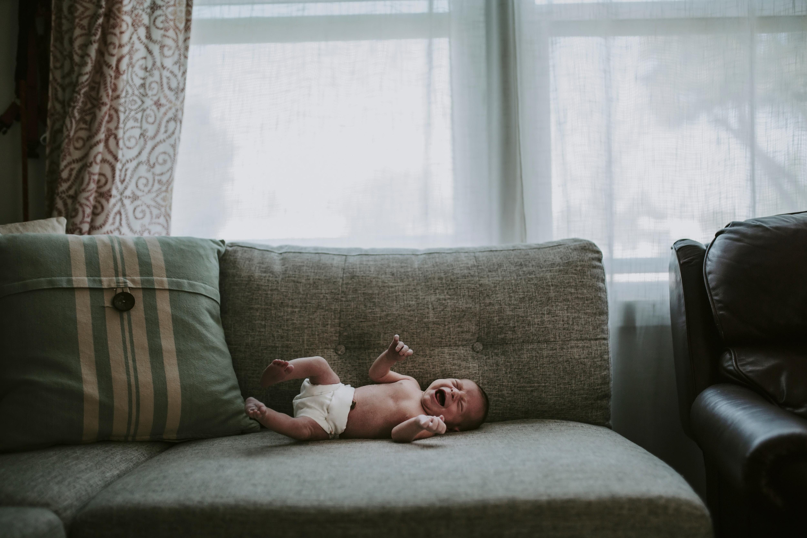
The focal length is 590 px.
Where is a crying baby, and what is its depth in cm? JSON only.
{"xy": [370, 402], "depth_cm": 102.1}
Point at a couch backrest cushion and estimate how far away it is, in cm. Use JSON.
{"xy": [433, 314], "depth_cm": 111.3}
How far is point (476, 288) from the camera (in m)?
1.126
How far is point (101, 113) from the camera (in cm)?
131.2
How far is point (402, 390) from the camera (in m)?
1.037
